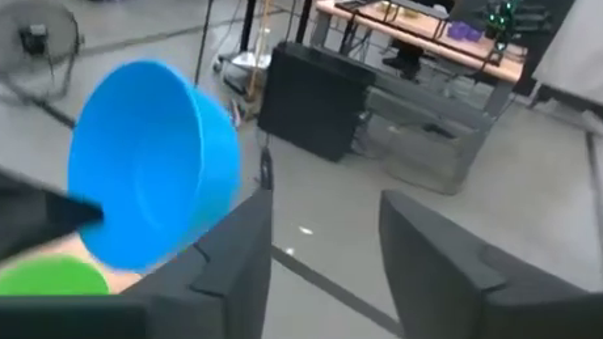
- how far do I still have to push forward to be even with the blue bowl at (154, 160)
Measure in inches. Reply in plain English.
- Along the tool axis, the blue bowl at (154, 160) sits beyond the tool tip by 6.4 inches.
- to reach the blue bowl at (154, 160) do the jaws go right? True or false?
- false
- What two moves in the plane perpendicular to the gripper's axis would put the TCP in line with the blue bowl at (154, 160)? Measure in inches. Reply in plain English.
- To center the blue bowl at (154, 160) on the tool axis, the gripper moves 3.9 inches to the left and 2.3 inches down.
